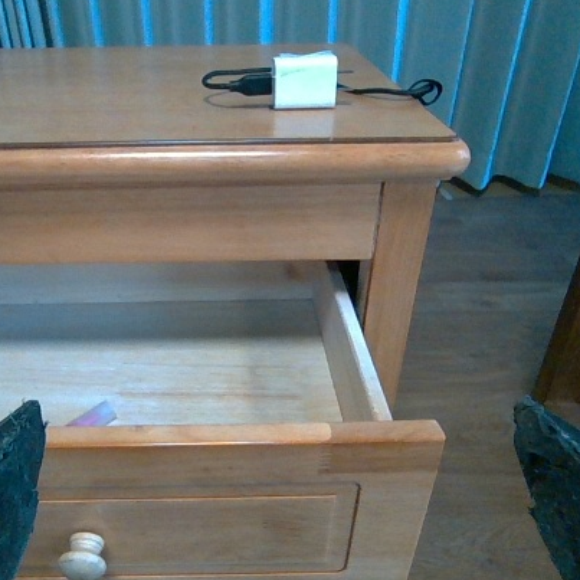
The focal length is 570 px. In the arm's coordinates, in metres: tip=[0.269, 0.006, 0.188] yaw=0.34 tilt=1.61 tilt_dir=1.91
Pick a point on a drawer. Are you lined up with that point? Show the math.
Drawer: at (195, 526)
Where the gripper would land if lowered vertically: below the picture
Offset right in the picture ≈ -0.030 m
Offset up in the picture ≈ 0.132 m
Picture right, in the arm's axes = (cos(yaw), sin(yaw)) = (cos(0.34), sin(0.34)) = (0.943, 0.333)
Picture up, in the arm's axes = (-sin(yaw), cos(yaw)) = (-0.333, 0.943)
Move = offset right × picture right + offset up × picture up = -0.030 × (0.943, 0.333) + 0.132 × (-0.333, 0.943) = (-0.072, 0.114) m
Goal = tip + move = (0.269, 0.006) + (-0.072, 0.114) = (0.197, 0.120) m
Distance to move = √((-0.072)² + 0.114²) = 0.135 m
Lined up (within 0.02 m)? 0.135 ≥ 0.02, so no
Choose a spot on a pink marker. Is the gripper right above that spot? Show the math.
Pink marker: at (94, 415)
Where the gripper would land if lowered vertically: below the picture
Offset right in the picture ≈ -0.110 m
Offset up in the picture ≈ 0.250 m
Picture right, in the arm's axes = (cos(yaw), sin(yaw)) = (cos(0.34), sin(0.34)) = (0.943, 0.333)
Picture up, in the arm's axes = (-sin(yaw), cos(yaw)) = (-0.333, 0.943)
Move = offset right × picture right + offset up × picture up = -0.110 × (0.943, 0.333) + 0.250 × (-0.333, 0.943) = (-0.187, 0.199) m
Goal = tip + move = (0.269, 0.006) + (-0.187, 0.199) = (0.082, 0.205) m
Distance to move = √((-0.187)² + 0.199²) = 0.273 m
Lined up (within 0.02 m)? 0.273 ≥ 0.02, so no
